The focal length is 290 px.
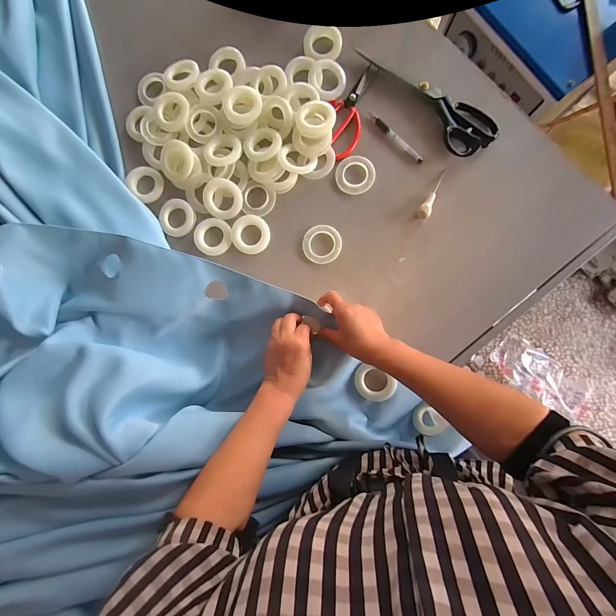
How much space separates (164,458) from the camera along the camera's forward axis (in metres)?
0.39

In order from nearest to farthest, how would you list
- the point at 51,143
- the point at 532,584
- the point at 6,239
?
the point at 532,584, the point at 6,239, the point at 51,143

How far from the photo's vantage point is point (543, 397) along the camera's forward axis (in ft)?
3.98

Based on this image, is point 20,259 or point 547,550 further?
point 20,259

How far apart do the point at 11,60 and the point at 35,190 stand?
29.7 centimetres

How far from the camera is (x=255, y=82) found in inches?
21.58

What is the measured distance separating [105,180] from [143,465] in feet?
1.60

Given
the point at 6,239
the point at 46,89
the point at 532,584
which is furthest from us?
the point at 46,89

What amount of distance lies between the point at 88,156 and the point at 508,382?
1.56 m

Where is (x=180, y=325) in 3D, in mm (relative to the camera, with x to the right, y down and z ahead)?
(-219, 30, 503)

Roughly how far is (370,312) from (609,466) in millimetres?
298

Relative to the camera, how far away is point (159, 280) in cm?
45.1

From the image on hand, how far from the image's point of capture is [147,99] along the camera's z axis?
1.916 ft

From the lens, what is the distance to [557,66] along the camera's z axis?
2.144 feet

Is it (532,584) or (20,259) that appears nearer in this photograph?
(532,584)

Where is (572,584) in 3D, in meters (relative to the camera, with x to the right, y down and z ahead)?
(0.151, 0.158, 0.168)

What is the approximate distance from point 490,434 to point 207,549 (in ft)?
1.07

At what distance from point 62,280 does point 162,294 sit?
0.17m

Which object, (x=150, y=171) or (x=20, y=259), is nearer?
(x=20, y=259)

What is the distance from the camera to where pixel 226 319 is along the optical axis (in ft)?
1.69

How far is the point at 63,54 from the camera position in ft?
1.95

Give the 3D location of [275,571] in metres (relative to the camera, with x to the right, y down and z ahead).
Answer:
(-0.022, 0.182, 0.202)

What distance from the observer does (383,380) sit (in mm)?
507
